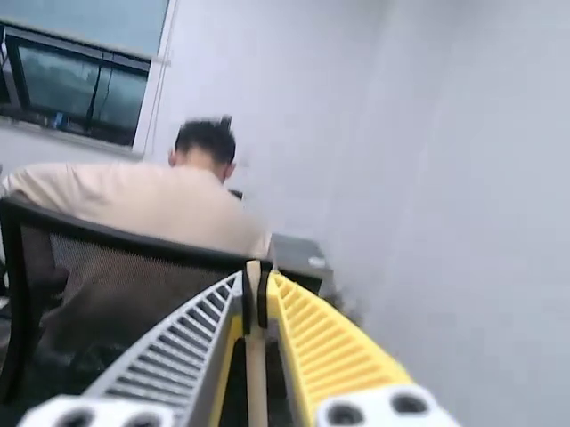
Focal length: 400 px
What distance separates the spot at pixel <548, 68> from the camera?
1230 millimetres
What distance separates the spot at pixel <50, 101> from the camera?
2601 millimetres
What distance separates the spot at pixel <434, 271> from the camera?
1515 millimetres
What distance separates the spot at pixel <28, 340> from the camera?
726 millimetres
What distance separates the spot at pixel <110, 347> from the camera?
730 millimetres
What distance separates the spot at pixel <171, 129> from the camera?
2459 millimetres
